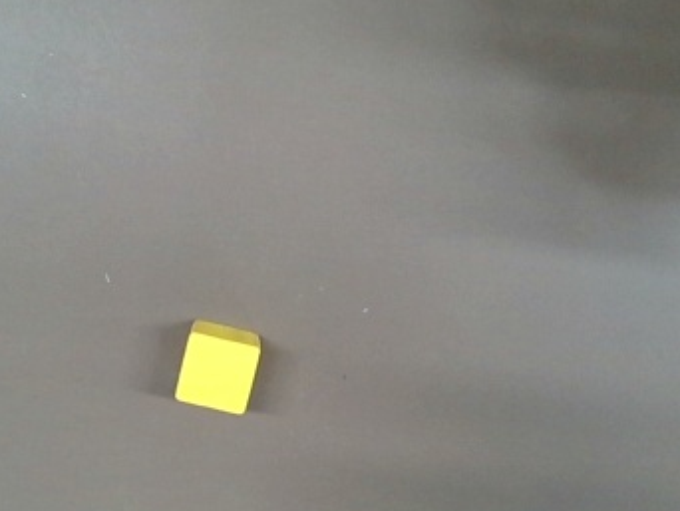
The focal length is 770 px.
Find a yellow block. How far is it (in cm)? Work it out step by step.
Pixel: (219, 362)
Edges: (209, 406), (228, 327)
Size in pixels = sqrt((228 - 209)**2 + (406 - 327)**2) = 81 px
Physical size ~ 5.7 cm
Distance = focal length * physical size / size in pixels = 770 * 5.7 / 81 = 54.2 cm
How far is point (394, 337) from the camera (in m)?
0.572
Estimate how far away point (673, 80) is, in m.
0.541
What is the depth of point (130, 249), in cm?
56.5
